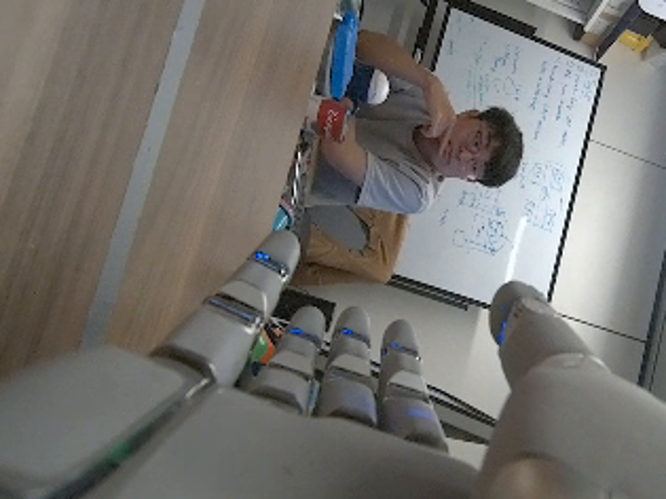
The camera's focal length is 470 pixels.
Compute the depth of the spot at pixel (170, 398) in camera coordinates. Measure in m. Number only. 0.08
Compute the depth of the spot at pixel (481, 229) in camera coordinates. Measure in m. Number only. 1.99
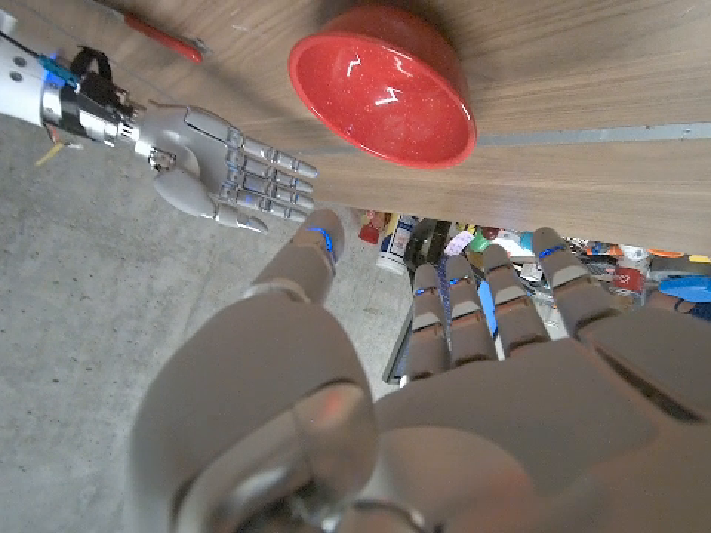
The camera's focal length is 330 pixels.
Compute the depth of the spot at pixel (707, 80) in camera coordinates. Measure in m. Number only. 0.19
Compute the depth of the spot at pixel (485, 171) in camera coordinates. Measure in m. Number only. 0.41
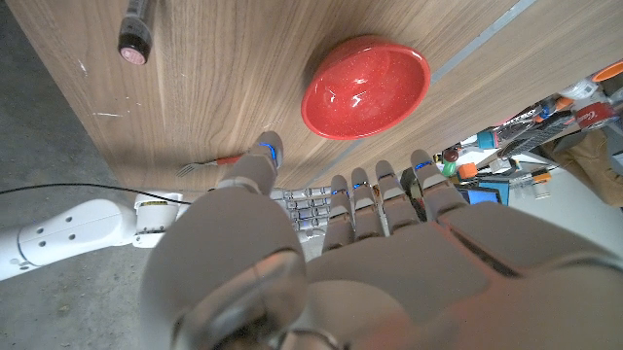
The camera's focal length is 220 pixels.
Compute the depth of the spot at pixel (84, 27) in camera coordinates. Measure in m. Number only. 0.21
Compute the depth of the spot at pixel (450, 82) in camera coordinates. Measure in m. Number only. 0.34
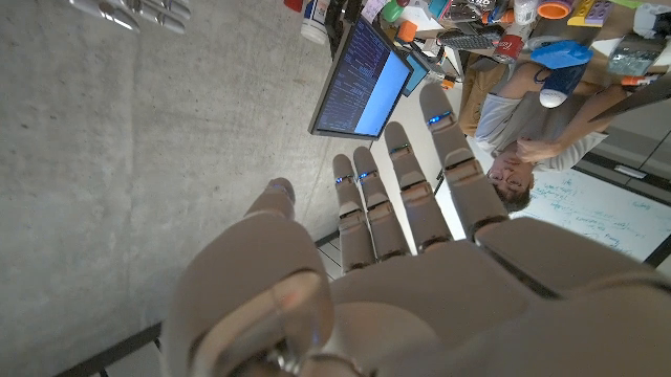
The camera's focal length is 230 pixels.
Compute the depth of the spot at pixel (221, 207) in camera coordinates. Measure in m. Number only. 1.20
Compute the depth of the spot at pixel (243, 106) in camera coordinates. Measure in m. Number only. 1.03
